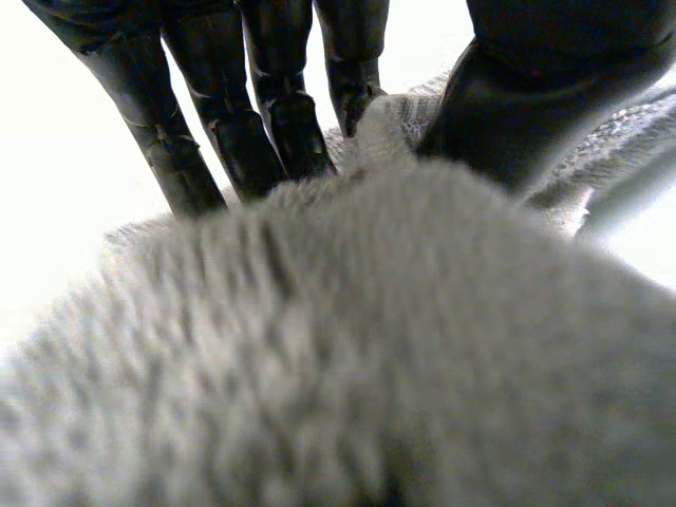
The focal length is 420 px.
For this image, determine the depth of the spot at pixel 18,174. In centimetres, please.
50.5 centimetres.
Let me check the distance from the spot at pixel 44,97 to the spot at pixel 11,135. In centimetres, please.
6.1 centimetres.
How far back from the lens is the spot at pixel 30,95 (centimetres)?
49.5 centimetres.
How far into the scene is the spot at pixel 40,112, counting from the camera (centimetres)?
50.3 centimetres.
Estimate depth: the spot at pixel 11,135. In centimetres, please.
49.5 centimetres.
Measure the straight-line distance from the spot at pixel 30,95 to the spot at pixel 33,69. In centimetres, please.
3.1 centimetres.
